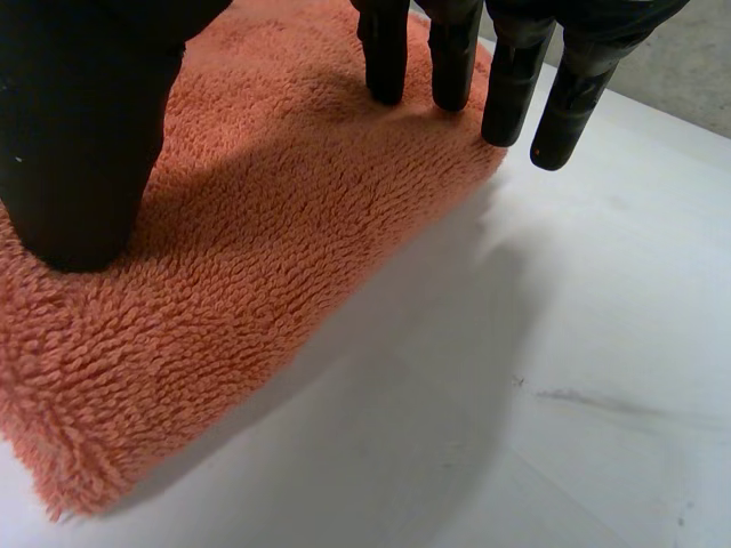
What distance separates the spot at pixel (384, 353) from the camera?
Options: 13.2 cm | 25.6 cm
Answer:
13.2 cm
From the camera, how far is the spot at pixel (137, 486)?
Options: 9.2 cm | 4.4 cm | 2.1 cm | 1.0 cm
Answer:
9.2 cm
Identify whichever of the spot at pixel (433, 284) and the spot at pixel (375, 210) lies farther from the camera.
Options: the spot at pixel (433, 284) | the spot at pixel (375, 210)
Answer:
the spot at pixel (433, 284)
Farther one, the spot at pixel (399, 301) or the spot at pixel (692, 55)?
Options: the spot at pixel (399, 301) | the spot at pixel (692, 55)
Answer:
the spot at pixel (692, 55)
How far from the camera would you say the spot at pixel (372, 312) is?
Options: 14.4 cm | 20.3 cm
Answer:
14.4 cm
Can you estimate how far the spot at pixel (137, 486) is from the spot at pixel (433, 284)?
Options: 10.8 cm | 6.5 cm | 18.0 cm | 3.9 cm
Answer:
10.8 cm
